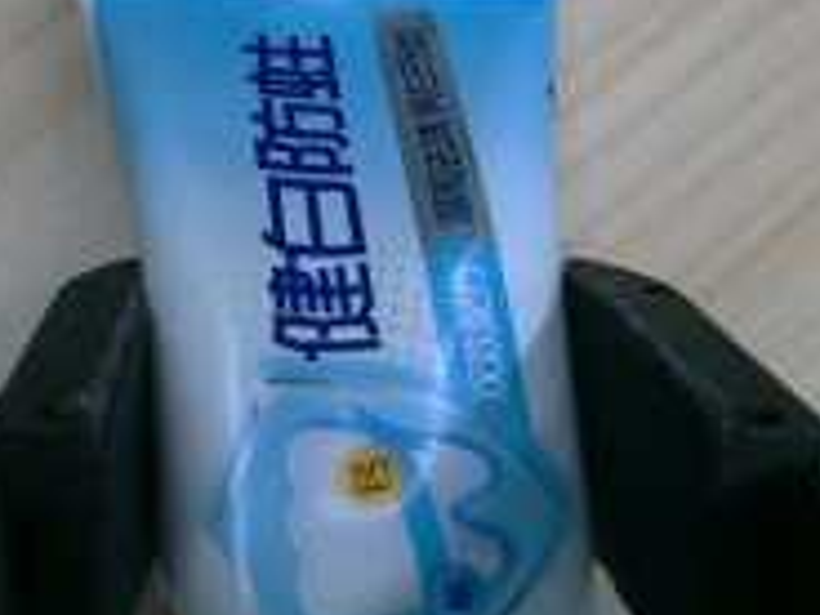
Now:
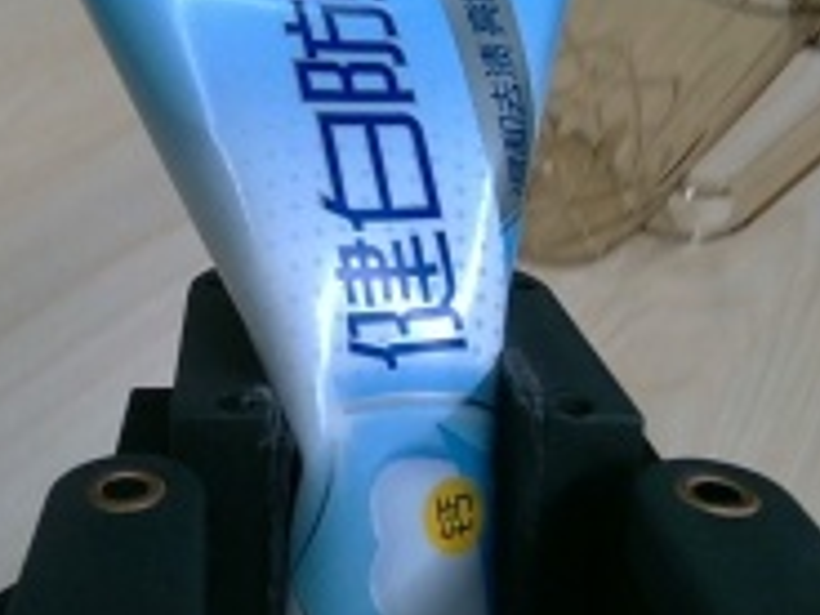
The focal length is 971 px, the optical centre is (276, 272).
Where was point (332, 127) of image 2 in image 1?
moved
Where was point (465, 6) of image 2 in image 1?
moved
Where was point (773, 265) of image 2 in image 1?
out of view
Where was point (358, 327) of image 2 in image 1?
moved
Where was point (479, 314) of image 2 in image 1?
moved
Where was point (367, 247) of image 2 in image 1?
moved
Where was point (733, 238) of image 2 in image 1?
out of view
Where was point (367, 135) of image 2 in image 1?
moved
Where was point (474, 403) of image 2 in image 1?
moved
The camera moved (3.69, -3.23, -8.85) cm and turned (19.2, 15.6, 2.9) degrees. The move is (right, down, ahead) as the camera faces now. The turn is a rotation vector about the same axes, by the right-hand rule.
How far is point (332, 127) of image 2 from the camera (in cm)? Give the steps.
Same point in image 1: it moved, so can't triangulate
Estimated depth ≈ 8.4 cm
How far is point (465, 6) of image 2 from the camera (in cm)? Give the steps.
Same point in image 1: it moved, so can't triangulate
Estimated depth ≈ 8.9 cm
